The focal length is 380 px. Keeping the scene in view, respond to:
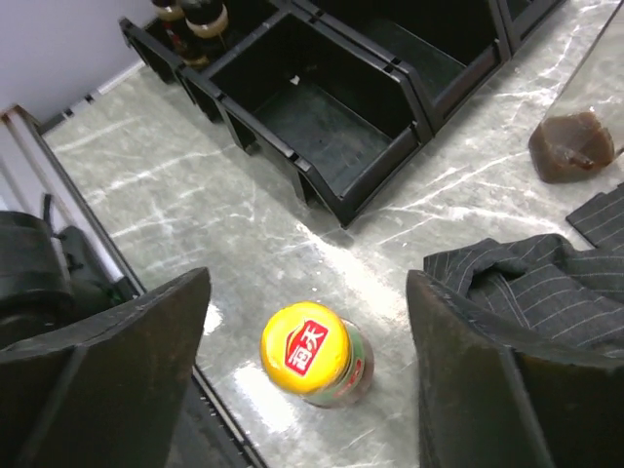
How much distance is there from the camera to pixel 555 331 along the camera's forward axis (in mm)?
248

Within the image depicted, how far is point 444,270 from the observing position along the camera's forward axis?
0.304 metres

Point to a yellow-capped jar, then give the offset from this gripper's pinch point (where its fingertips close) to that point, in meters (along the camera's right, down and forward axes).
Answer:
(310, 353), offset (0.002, 0.024, -0.014)

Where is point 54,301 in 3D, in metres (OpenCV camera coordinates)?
(-0.171, 0.045, 0.244)

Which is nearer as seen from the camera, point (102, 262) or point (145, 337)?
point (145, 337)

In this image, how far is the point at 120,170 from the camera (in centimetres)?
41.3

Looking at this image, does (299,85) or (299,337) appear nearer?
(299,337)

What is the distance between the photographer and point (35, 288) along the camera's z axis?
0.230 m

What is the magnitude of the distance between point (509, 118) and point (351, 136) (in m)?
0.159

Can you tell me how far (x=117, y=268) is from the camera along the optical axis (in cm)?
36.6

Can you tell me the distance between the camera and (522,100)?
1.267 ft

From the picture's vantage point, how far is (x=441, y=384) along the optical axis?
106 millimetres

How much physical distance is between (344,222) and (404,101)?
0.115 m

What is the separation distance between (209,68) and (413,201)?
220mm

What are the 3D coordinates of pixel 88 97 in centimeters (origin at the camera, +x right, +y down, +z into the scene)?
(-29.7, -17.2, 48.6)

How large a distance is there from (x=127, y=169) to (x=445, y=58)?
14.33 inches

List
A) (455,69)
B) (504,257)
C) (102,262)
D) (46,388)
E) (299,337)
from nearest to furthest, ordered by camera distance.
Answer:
(46,388)
(299,337)
(504,257)
(102,262)
(455,69)

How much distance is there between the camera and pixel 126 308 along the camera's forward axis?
0.334 feet
